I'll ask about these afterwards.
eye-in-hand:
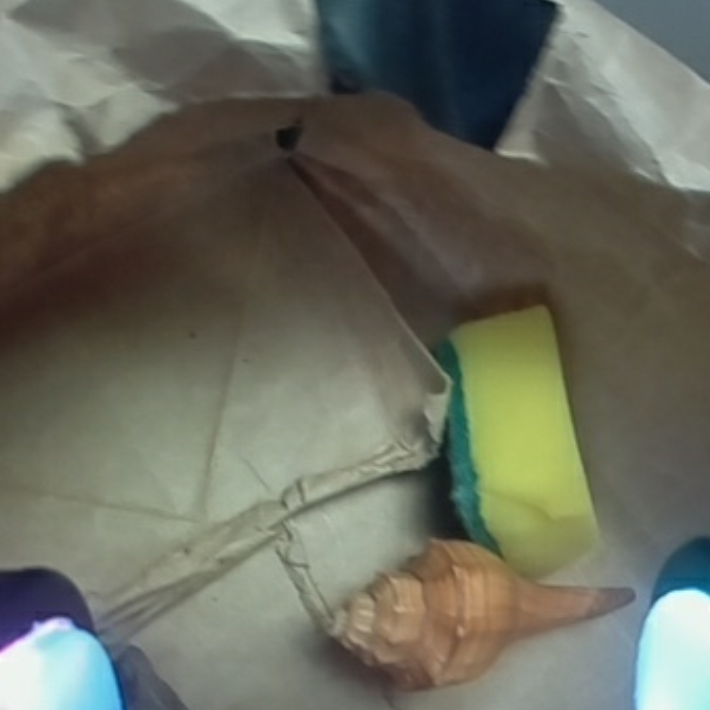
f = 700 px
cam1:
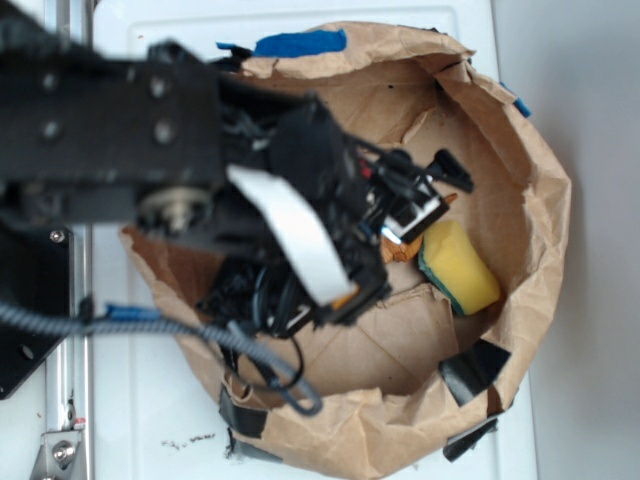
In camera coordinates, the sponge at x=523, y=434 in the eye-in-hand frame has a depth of 6.2 inches.
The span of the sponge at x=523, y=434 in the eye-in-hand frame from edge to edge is 1.2 inches.
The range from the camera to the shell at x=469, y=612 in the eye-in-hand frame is 5.5 inches.
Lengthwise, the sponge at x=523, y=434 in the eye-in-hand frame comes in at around 2.5 inches.
